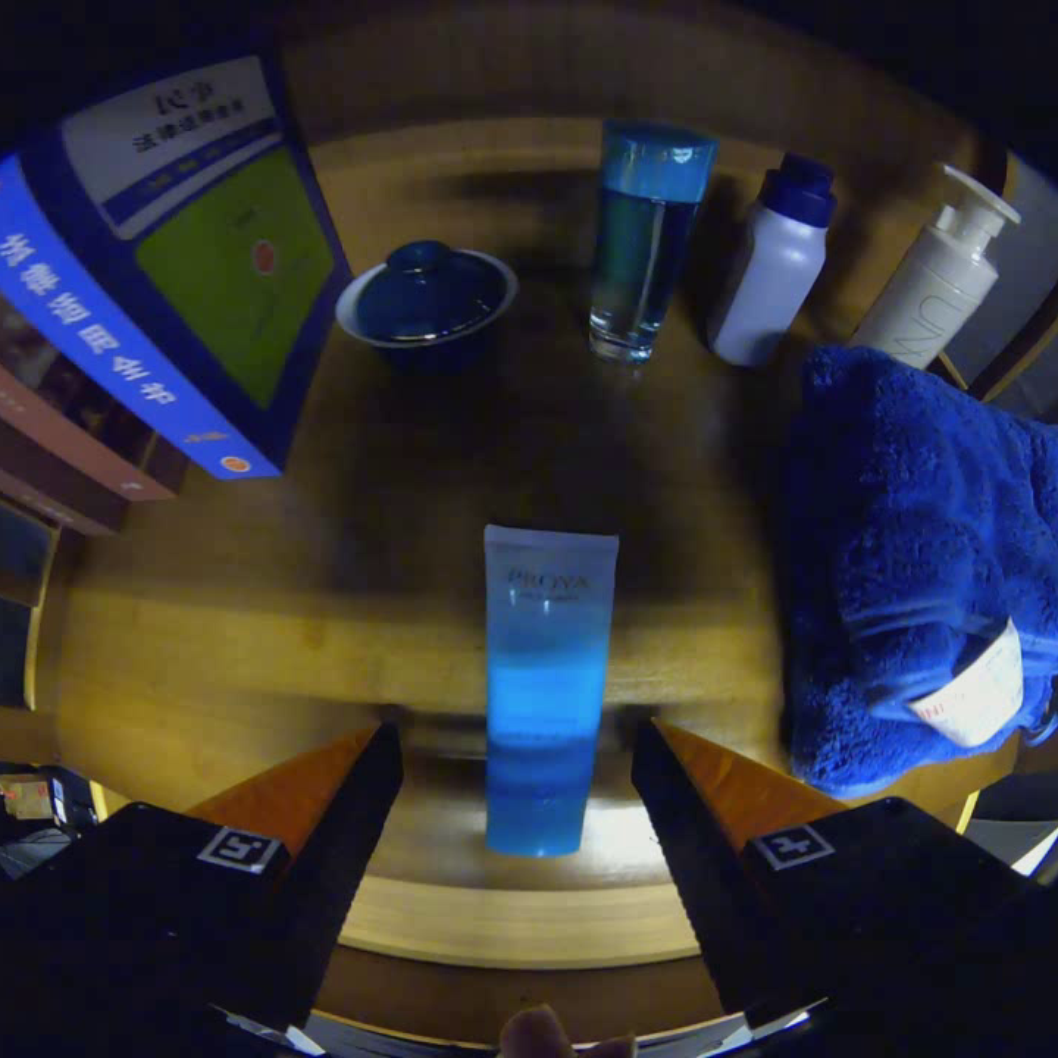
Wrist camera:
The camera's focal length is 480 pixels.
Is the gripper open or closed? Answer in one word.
Open
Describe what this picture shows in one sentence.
A two-jawed gripper reaches toward a blue and white tube, with books, a lidded bowl, a glass, two bottles and a blue towel around it.
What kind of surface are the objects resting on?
They are on a wooden surface.
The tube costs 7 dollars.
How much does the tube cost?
7 dollars
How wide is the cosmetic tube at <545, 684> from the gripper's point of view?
1.4 in
